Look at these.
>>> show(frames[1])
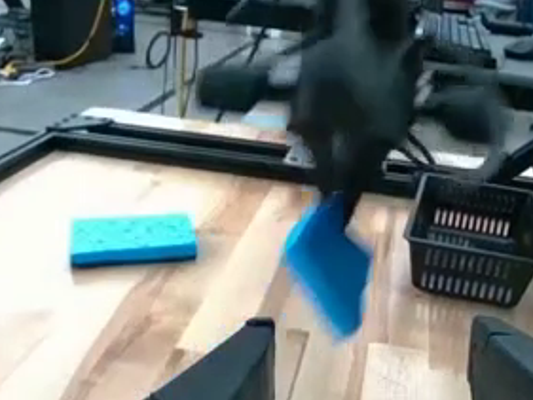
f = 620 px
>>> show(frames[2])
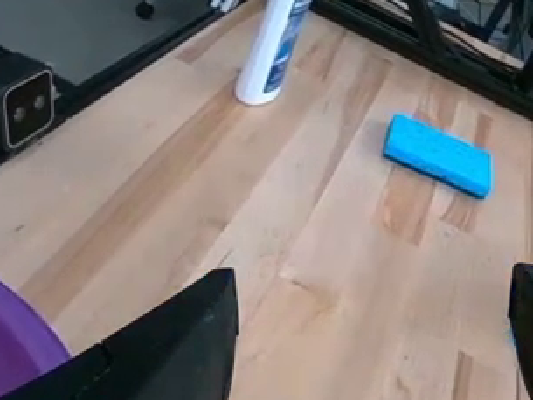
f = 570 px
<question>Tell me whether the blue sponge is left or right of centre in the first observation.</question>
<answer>left</answer>
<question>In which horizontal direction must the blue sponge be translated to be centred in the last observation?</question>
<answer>left</answer>
